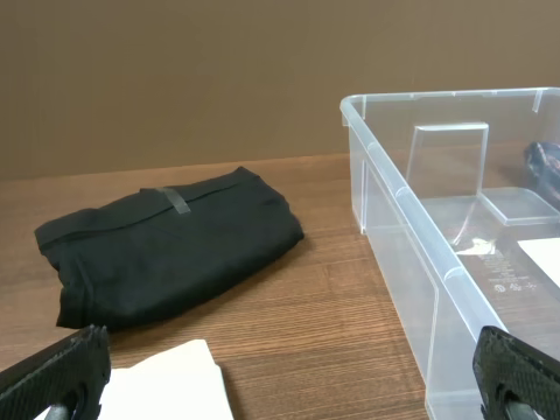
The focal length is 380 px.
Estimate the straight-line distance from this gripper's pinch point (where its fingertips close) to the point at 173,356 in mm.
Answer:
204

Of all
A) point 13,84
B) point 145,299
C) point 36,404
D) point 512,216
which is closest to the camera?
point 36,404

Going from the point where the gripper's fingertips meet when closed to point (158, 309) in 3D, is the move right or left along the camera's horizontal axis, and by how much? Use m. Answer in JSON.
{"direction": "left", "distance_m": 0.102}

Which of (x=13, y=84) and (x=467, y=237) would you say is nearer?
(x=467, y=237)

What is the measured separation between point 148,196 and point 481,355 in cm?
38.9

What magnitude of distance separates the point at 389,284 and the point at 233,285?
14.5cm

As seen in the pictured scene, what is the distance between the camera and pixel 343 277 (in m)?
0.370

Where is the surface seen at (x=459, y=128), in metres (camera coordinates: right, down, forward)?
(0.211, -0.095, 0.436)

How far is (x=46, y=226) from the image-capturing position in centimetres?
37.0

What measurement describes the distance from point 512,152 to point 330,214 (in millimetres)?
245

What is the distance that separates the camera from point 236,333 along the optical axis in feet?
1.046

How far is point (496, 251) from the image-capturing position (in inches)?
15.11

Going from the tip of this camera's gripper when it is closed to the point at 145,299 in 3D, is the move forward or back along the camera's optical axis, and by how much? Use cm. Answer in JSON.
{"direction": "forward", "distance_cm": 21.5}

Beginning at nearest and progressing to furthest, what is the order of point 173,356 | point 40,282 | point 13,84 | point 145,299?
point 173,356
point 145,299
point 40,282
point 13,84

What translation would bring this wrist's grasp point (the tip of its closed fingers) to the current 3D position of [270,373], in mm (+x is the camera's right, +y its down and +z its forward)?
(-10, 89, 189)

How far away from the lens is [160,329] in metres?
0.327

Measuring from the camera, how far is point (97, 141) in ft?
1.930

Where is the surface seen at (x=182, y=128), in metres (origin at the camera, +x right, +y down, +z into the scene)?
(-0.149, -0.124, 0.589)

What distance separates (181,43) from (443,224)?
417 millimetres

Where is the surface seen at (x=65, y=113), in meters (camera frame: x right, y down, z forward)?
(-0.312, -0.140, 0.562)

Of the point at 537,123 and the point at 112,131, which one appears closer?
the point at 537,123

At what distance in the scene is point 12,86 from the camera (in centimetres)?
53.6

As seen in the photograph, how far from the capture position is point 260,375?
28.3 centimetres

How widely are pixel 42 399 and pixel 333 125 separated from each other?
0.572 metres

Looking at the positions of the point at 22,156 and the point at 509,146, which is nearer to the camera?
the point at 509,146

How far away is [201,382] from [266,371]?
0.055 meters

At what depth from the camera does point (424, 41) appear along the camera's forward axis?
54.5 cm
